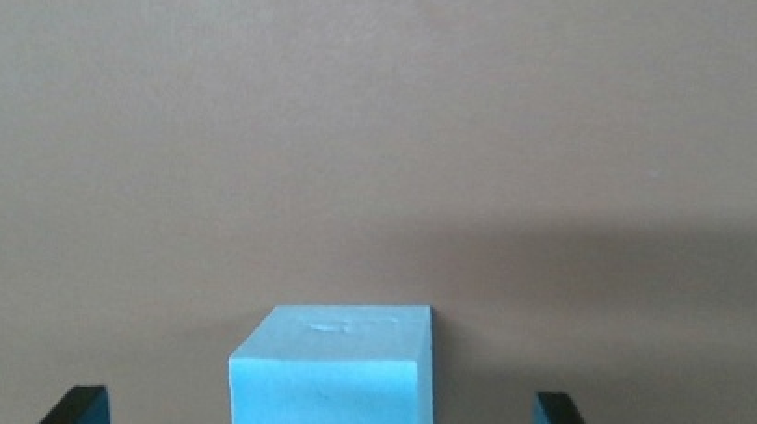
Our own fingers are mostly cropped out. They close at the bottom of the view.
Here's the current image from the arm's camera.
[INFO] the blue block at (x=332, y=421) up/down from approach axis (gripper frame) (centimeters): down: 2.8
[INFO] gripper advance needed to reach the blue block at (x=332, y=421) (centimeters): 4.6
